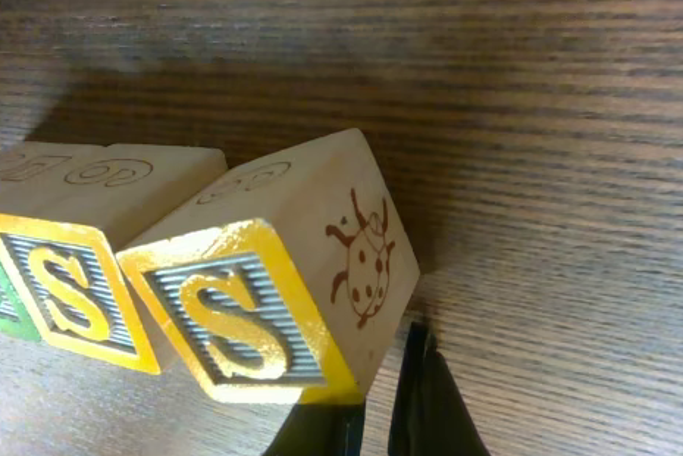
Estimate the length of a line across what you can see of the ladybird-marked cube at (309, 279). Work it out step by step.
Real size ≈ 4.2 cm
Edge pixels: (169, 339), (408, 238)
Size in pixels = √((408 - 169)² + (339 - 238)²) = 259 px
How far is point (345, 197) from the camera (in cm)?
7.0
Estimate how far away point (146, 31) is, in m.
0.086
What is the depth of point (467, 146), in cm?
7.4
